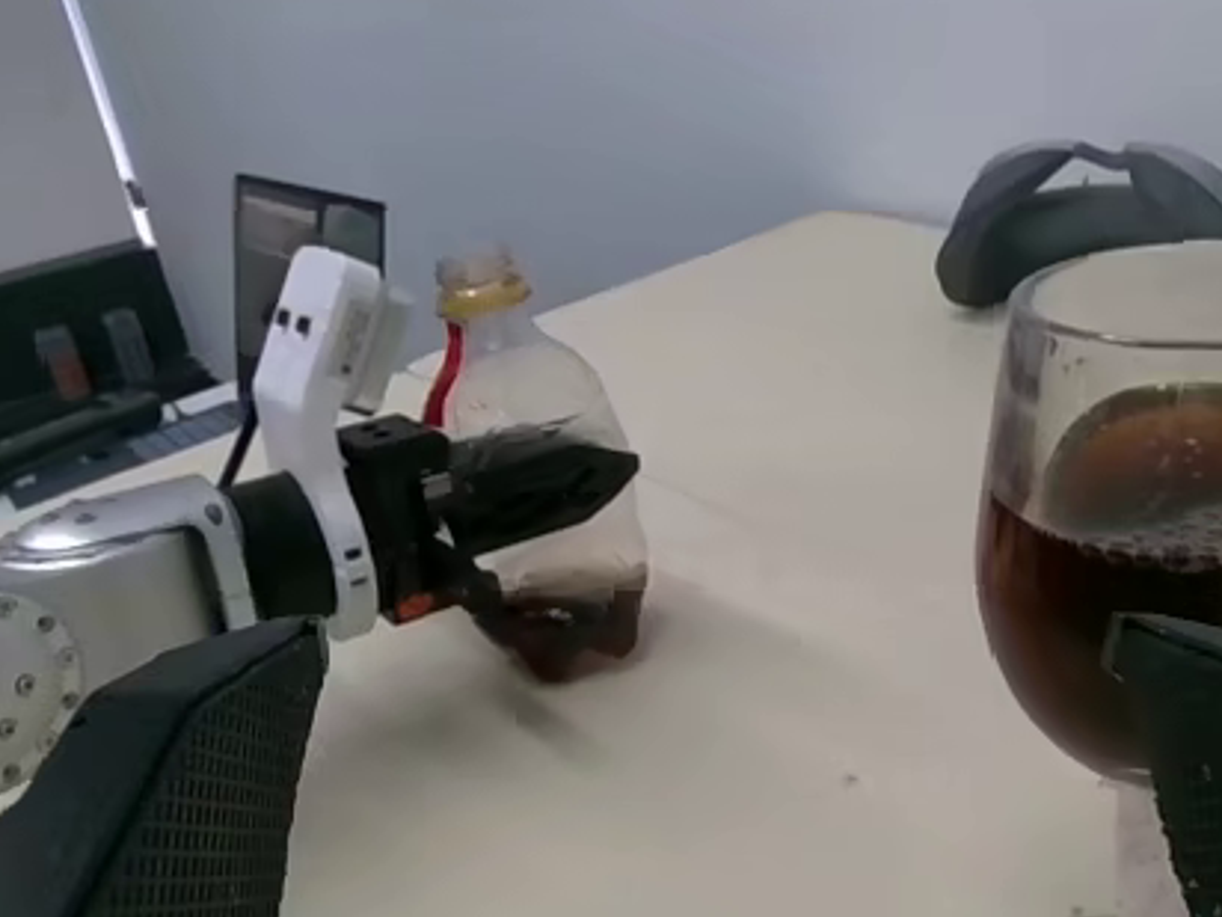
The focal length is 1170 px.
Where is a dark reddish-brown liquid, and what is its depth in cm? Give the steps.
Location: (559, 633)
Endpoints: (496, 642), (637, 628)
Size in pixels = sqrt((637 - 496)**2 + (642 - 628)**2) = 142 px
Real size ~ 5.3 cm
Depth = focal length * real size / size in pixels = 1170 * 5.3 / 142 = 43.7 cm
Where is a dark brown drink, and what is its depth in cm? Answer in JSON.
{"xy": [1190, 505], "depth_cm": 18.5}
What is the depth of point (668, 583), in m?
0.478
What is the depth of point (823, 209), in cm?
92.6
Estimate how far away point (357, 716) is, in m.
0.420
